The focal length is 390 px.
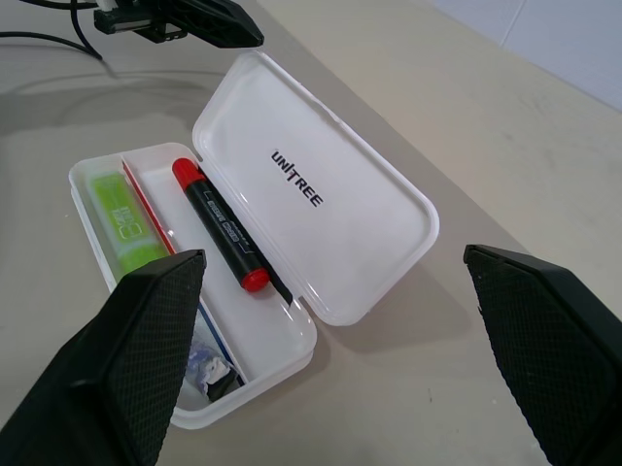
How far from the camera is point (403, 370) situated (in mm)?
213

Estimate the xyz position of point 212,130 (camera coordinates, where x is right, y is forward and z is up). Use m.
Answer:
(-0.071, 0.291, 0.078)

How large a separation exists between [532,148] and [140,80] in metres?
0.428

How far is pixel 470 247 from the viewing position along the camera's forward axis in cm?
10.0

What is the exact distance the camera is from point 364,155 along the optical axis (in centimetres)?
22.1

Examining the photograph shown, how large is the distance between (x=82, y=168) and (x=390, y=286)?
224 mm

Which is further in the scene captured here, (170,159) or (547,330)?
(170,159)

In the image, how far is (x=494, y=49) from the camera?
0.630 m

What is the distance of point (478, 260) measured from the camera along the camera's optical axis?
0.312ft

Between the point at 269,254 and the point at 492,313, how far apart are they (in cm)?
16.9

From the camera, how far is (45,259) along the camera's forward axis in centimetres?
23.4

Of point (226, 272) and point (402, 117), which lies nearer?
point (226, 272)

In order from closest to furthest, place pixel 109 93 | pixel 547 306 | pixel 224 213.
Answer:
pixel 547 306, pixel 224 213, pixel 109 93

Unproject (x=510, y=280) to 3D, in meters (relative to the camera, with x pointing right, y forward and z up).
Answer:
(0.044, 0.081, -0.010)

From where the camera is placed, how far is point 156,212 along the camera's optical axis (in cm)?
27.3

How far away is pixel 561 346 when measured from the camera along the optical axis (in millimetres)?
66

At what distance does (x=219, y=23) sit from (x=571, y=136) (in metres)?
0.428

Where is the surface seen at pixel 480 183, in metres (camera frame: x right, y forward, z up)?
(0.167, 0.365, 0.048)

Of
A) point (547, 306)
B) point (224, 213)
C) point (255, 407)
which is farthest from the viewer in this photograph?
point (224, 213)

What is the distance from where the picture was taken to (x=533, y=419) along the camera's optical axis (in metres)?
0.073

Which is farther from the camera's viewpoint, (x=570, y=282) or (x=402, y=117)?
(x=402, y=117)

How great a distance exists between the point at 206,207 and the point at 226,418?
0.451 feet
